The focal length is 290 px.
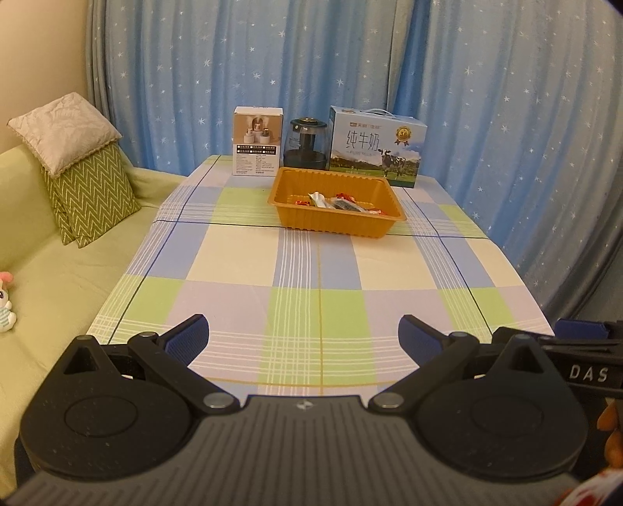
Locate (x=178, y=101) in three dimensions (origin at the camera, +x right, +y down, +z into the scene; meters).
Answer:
(-0.578, -0.668, 1.129)

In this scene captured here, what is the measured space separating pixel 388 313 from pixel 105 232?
118.1cm

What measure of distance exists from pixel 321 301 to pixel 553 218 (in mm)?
1150

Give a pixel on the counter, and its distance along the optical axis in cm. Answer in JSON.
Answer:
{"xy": [319, 265], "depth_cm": 51.4}

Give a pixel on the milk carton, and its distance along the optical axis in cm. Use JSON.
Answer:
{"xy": [373, 146], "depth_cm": 76.6}

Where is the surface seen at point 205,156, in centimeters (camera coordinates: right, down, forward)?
(-43.8, -40.0, 120.0)

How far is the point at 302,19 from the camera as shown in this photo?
0.790 metres

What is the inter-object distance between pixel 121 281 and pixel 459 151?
1.071 m

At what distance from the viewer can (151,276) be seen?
0.446 meters

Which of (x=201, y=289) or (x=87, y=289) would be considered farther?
(x=87, y=289)

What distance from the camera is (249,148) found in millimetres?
758

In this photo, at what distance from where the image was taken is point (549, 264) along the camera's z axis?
0.950 meters

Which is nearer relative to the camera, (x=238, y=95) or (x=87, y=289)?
(x=87, y=289)

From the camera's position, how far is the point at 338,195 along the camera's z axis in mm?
692

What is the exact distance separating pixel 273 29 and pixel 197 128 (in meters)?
0.537

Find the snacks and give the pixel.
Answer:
(336, 202)

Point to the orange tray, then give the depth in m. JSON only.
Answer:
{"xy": [334, 225], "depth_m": 0.575}

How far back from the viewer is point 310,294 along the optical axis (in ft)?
1.488

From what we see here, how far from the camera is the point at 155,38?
3.065ft

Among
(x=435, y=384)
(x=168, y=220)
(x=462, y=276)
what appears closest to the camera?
(x=435, y=384)

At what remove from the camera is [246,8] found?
2.624ft
